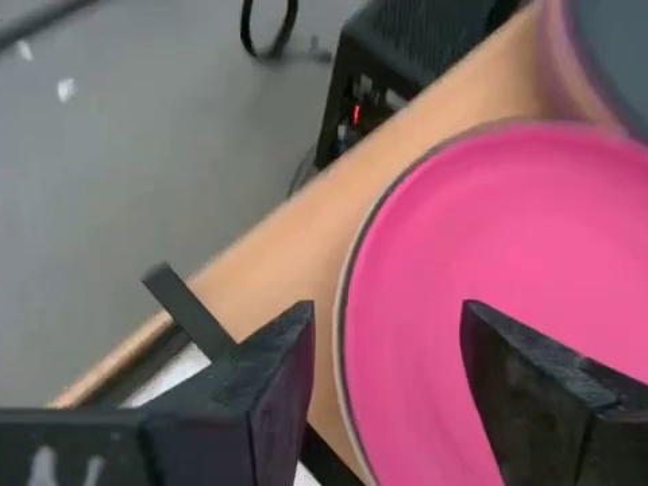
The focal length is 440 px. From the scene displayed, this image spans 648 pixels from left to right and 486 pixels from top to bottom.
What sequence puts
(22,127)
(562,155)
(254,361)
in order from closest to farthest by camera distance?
(254,361) < (562,155) < (22,127)

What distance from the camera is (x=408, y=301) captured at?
20.1 cm

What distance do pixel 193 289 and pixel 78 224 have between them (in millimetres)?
1008

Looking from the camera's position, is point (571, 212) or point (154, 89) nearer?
point (571, 212)

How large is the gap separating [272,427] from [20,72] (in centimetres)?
139.9

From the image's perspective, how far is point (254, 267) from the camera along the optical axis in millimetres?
209

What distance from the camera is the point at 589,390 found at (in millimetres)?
59

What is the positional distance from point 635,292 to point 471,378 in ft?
0.61

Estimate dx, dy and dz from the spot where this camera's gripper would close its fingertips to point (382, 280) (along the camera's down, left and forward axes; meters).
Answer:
(-0.003, -0.009, 0.088)

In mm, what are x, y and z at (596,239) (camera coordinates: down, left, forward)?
(-2, -147, 226)

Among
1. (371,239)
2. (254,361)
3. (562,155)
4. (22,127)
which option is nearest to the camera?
(254,361)

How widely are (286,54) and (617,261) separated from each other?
3.834ft

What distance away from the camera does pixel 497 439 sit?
83 mm

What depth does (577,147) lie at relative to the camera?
21.9 cm

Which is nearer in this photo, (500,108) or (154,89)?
(500,108)

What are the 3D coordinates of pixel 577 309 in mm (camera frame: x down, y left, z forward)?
(35, -131, 217)

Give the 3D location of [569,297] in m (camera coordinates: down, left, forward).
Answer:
(0.028, -0.127, 0.218)

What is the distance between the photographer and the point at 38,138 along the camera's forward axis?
3.633 feet

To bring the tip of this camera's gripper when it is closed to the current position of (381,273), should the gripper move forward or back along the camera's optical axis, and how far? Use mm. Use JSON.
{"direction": "forward", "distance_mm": 88}

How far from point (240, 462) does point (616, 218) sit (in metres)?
0.24

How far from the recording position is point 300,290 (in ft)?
0.68

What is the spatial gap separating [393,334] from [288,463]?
122 millimetres

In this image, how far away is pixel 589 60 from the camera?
224 mm

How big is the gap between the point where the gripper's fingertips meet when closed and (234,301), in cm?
11.2

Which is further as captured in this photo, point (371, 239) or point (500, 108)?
point (500, 108)

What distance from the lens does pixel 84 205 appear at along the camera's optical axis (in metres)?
1.08

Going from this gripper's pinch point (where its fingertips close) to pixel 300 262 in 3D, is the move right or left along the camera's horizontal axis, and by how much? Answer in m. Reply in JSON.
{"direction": "left", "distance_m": 0.028}
